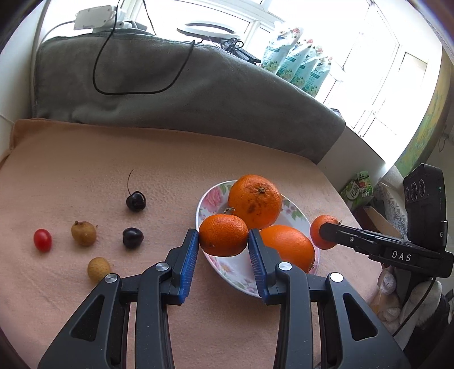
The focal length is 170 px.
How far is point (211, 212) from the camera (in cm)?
21.7
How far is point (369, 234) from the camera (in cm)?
11.7
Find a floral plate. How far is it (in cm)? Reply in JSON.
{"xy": [211, 195], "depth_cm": 22.8}
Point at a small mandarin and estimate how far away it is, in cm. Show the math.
Position in the image: (218, 241)
Edge pixels: (220, 256), (225, 214)
Apparent size = √((225 − 220)² + (256 − 214)²) = 42 px
Actual size ≈ 3.0 cm
Depth = focal length × actual size / apparent size = 170 × 3.0 / 42 = 12.1 cm
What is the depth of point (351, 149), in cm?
53.9
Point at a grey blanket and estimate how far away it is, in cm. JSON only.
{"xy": [170, 94], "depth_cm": 26.5}
